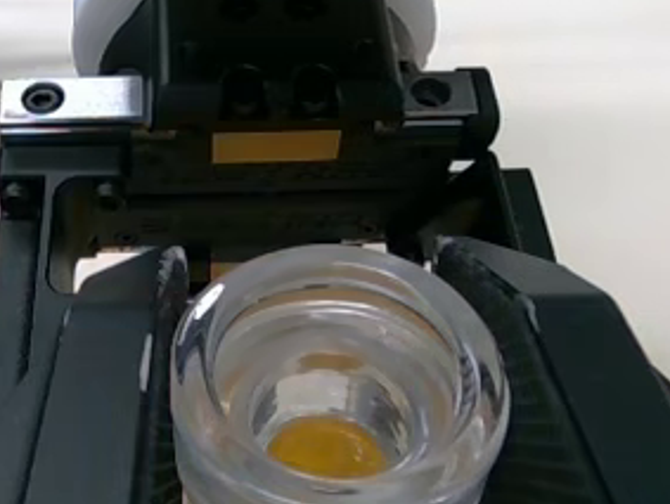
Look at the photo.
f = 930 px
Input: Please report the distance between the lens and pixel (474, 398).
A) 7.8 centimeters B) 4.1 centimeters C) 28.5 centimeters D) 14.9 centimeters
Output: A) 7.8 centimeters
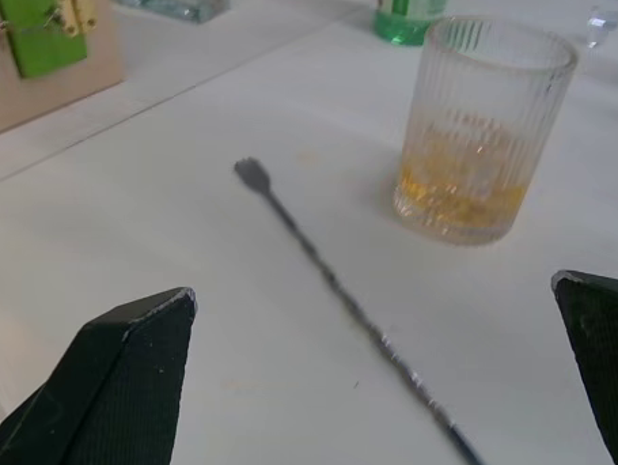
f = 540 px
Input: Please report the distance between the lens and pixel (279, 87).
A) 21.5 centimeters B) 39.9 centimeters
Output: B) 39.9 centimeters
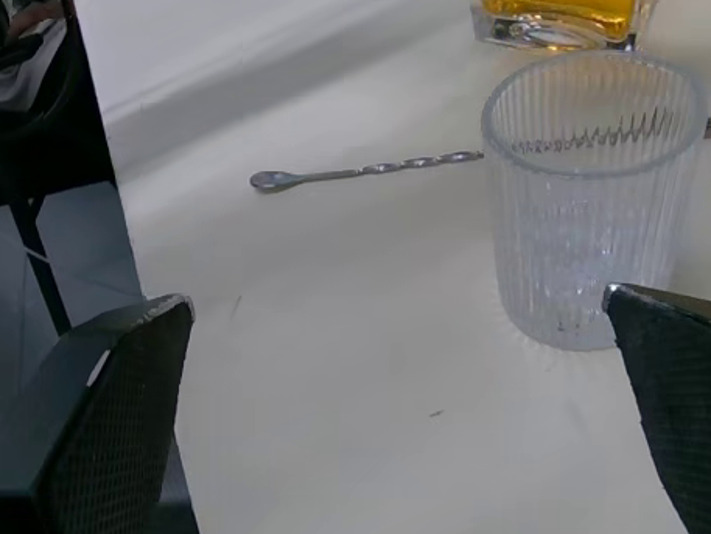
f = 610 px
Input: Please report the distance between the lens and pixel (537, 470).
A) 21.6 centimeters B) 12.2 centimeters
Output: A) 21.6 centimeters
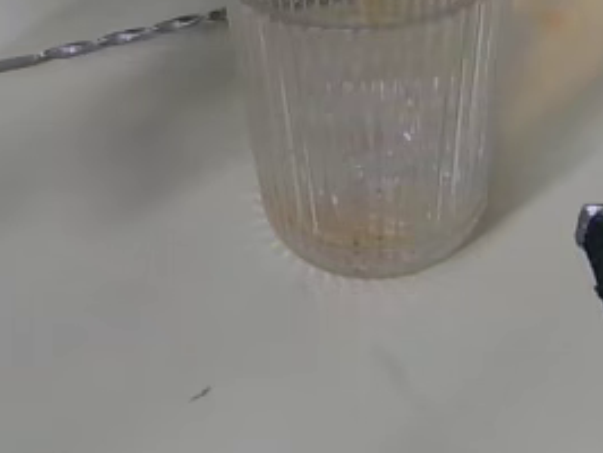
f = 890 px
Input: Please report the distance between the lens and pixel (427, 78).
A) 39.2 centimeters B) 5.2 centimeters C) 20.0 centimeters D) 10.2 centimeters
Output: C) 20.0 centimeters
